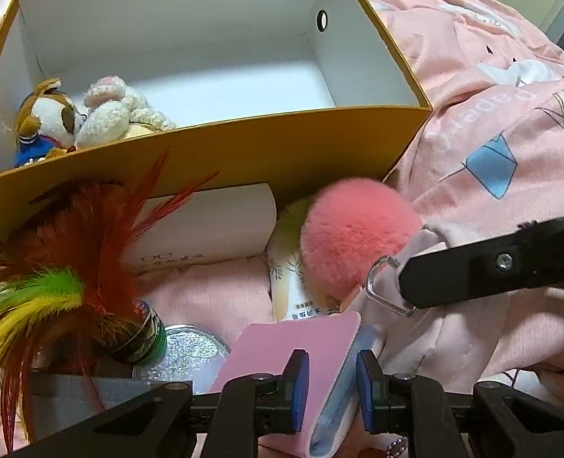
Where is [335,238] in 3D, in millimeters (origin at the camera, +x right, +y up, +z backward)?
(31, -5, -229)

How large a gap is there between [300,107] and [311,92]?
0.03m

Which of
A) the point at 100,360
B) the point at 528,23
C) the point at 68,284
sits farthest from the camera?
the point at 528,23

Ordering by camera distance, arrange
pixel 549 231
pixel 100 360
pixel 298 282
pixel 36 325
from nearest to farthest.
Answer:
pixel 549 231 < pixel 36 325 < pixel 100 360 < pixel 298 282

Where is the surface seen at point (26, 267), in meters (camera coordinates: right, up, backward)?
(-0.141, -0.017, -0.179)

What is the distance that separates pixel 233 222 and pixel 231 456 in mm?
193

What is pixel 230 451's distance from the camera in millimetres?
65

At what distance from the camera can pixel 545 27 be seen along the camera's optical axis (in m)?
1.61

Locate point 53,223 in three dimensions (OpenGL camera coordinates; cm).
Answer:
(-12.9, 0.6, -19.2)

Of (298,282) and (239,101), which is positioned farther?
(239,101)

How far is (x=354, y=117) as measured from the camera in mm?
224

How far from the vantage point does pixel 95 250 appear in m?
0.19

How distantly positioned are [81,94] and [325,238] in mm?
282

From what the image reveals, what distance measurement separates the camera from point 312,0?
0.35 meters

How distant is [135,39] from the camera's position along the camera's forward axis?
1.124ft

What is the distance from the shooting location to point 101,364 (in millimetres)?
216

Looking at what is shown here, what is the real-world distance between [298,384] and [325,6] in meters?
0.35

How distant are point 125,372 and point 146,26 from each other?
12.30 inches

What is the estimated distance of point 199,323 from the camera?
25.0 centimetres

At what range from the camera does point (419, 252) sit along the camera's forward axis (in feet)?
0.51

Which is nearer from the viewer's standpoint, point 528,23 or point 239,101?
point 239,101

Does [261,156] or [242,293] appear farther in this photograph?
[242,293]

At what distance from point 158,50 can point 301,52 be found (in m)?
0.15
